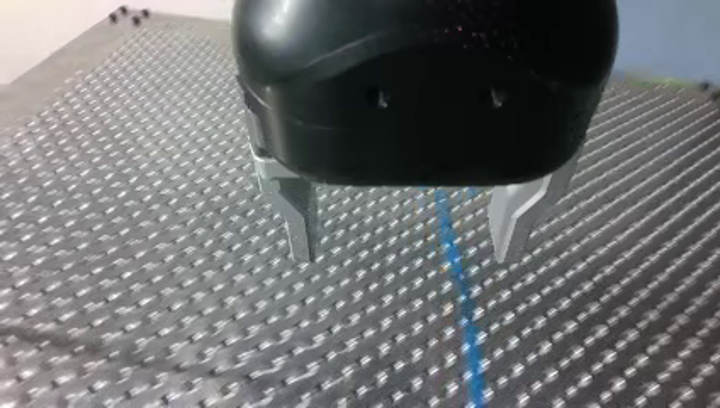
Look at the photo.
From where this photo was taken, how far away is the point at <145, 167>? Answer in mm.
roughly 436mm
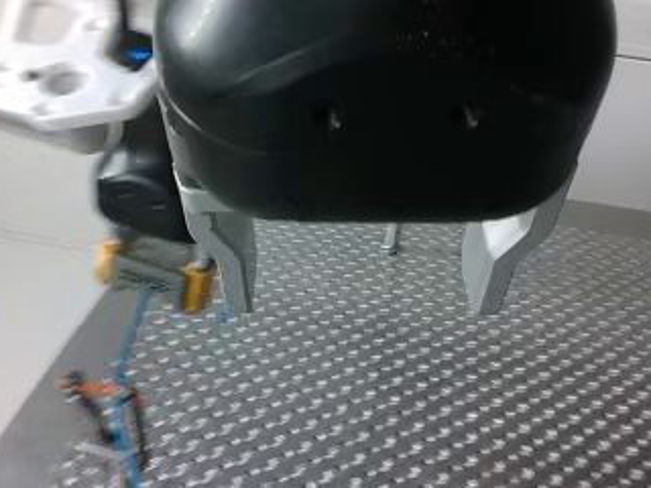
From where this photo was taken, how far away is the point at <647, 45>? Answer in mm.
roughly 1106mm
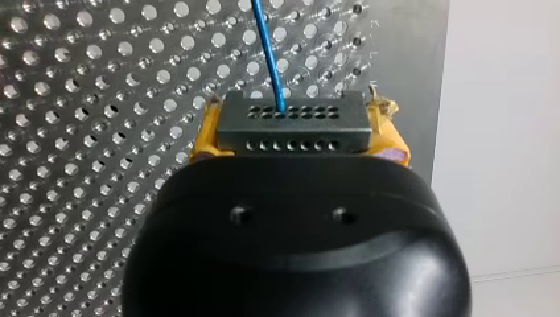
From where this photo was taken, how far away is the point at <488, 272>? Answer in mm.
roughly 1331mm
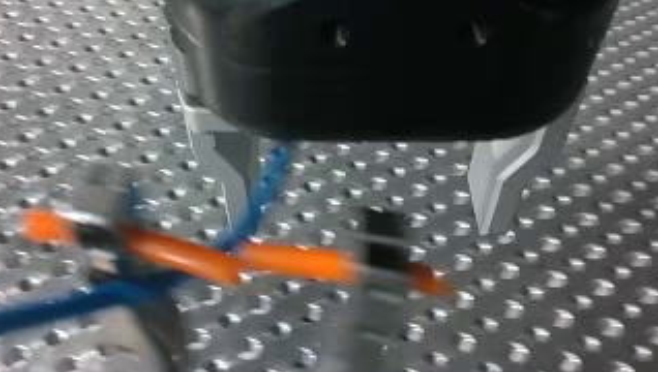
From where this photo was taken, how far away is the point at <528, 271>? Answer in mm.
roughly 277mm
